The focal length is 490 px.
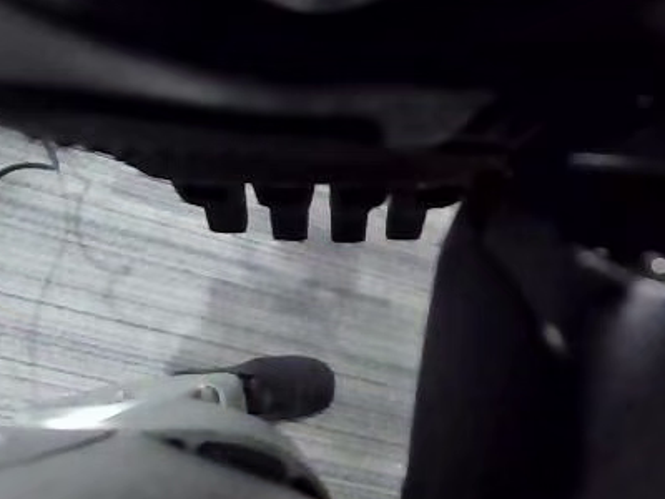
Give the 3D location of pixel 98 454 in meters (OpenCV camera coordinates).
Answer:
(-0.043, 0.038, 0.090)

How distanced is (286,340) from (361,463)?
0.188 meters

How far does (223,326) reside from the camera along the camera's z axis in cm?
62.1

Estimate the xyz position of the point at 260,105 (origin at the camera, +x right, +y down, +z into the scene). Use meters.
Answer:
(-0.008, -0.015, 0.052)

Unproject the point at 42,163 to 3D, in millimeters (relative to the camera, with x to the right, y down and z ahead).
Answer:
(-347, -102, 591)

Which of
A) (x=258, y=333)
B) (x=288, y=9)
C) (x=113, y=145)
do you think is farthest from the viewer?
(x=258, y=333)

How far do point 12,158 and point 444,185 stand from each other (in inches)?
24.81

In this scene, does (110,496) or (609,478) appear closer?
(609,478)

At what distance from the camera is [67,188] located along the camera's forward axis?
60.0 cm

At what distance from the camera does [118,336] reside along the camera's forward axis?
0.599m

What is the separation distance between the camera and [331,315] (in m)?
0.650

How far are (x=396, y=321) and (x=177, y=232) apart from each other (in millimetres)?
310

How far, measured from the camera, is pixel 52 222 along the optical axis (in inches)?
23.37

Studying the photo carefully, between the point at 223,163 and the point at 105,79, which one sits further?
the point at 223,163

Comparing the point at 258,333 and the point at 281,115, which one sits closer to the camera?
the point at 281,115

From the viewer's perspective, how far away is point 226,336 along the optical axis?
62.0 centimetres

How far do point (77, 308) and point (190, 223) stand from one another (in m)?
0.167

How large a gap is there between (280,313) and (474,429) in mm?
585

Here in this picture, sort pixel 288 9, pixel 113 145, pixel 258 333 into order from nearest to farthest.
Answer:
pixel 288 9 < pixel 113 145 < pixel 258 333

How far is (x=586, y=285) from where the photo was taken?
49mm

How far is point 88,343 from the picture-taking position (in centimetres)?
59.3

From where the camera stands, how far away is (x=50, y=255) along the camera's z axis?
59.1 centimetres
